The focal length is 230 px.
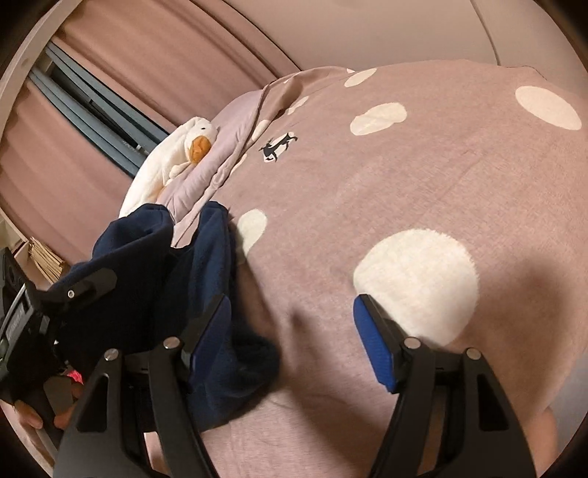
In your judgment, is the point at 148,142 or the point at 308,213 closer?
the point at 308,213

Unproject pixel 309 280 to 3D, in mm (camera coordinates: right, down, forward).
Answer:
(10, 27, 151)

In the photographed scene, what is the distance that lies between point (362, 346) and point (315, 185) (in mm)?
154

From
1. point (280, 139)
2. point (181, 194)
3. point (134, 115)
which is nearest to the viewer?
point (280, 139)

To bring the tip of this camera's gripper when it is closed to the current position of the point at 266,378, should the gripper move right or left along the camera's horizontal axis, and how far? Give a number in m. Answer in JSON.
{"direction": "left", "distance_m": 0.019}

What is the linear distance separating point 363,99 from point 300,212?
0.19 m

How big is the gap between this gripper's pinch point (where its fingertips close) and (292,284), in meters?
0.03

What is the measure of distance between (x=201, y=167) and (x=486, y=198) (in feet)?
2.07

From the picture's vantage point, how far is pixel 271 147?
364mm

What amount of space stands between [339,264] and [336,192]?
69mm

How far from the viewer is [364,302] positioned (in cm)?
9.7

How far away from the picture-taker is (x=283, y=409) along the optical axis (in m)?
0.10

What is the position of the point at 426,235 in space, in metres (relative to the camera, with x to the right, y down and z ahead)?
(0.072, -0.003, 0.109)

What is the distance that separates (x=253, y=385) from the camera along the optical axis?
11.9 centimetres

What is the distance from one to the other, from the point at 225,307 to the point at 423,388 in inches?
3.65

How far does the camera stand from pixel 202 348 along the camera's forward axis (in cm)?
7.3

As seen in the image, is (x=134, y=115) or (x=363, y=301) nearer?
(x=363, y=301)

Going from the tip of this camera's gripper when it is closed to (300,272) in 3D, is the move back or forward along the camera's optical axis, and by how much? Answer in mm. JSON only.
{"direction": "forward", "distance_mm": 32}

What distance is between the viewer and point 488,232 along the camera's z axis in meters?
0.08

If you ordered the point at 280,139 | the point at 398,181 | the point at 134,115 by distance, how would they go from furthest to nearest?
the point at 134,115 > the point at 280,139 > the point at 398,181

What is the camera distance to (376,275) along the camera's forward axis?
0.12 m

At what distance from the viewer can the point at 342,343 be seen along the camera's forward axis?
0.360ft

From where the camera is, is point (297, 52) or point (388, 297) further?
point (297, 52)

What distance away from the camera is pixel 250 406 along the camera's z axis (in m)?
0.12

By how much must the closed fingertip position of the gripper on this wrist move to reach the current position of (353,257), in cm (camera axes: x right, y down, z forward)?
(3.5, -2.6, 0.7)

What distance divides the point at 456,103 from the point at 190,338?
0.25 m

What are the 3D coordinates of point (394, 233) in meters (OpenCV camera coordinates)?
(0.059, -0.004, 0.124)
